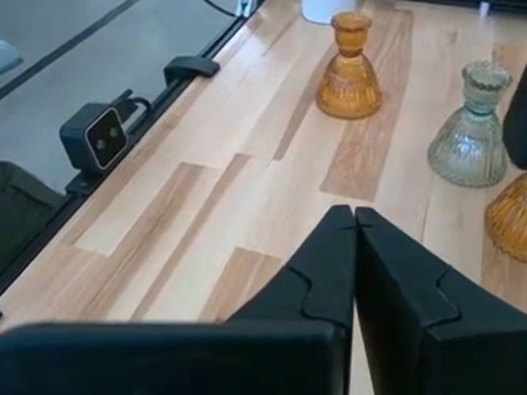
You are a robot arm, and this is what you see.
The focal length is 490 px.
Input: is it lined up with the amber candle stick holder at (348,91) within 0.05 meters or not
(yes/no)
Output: No.
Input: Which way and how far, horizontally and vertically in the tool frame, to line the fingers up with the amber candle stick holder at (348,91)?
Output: 1.1 inches right, then 2.4 inches down.
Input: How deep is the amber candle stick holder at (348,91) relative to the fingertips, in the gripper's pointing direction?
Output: 14.3 inches.
